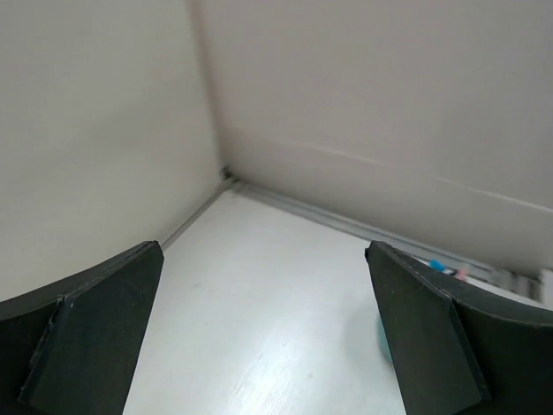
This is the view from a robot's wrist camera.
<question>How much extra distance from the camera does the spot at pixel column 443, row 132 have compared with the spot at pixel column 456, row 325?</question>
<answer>About 50.6 centimetres.</answer>
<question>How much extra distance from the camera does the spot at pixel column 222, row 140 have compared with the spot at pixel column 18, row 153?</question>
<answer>About 39.7 centimetres.</answer>
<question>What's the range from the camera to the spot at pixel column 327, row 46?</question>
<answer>About 57.6 centimetres.</answer>
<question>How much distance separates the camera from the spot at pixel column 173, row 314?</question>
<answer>About 62.7 centimetres.</answer>
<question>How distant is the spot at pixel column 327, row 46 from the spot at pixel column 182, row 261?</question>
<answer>About 49.5 centimetres.</answer>
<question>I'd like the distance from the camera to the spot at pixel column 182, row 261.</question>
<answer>About 71.9 centimetres.</answer>
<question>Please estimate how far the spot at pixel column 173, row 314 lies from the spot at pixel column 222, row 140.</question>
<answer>About 42.1 centimetres.</answer>
